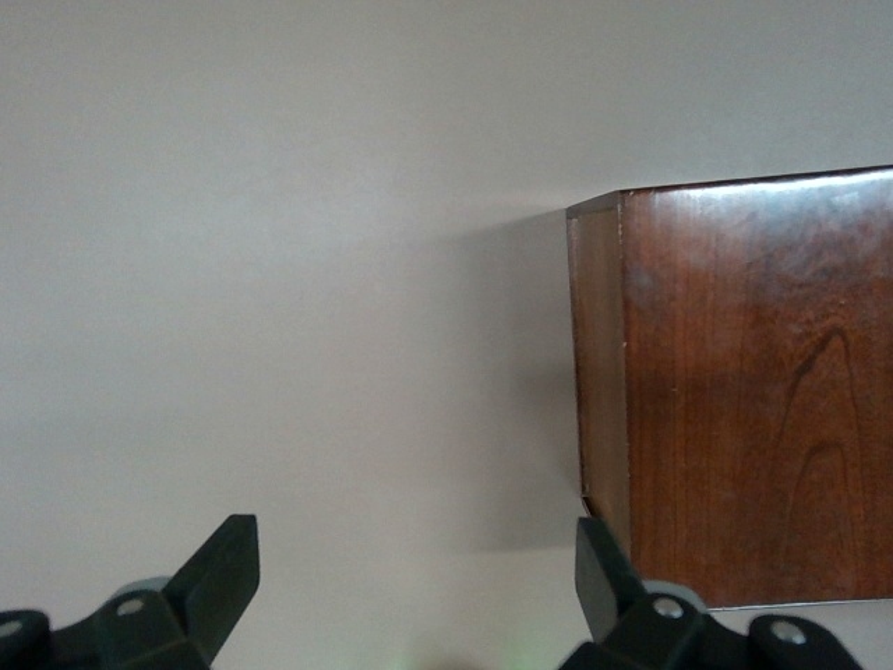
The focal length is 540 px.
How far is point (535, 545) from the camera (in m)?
0.668
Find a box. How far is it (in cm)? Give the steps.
Position in the image: (754, 392)
Endpoints: (728, 182), (751, 604)
Size in the image = sqrt((751 - 728)^2 + (604 - 182)^2) = 423 px
Physical size: about 33.9 cm
Depth = focal length * physical size / size in the image = 540 * 33.9 / 423 = 43.3 cm
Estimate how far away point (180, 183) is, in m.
0.605
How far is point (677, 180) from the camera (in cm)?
58.8
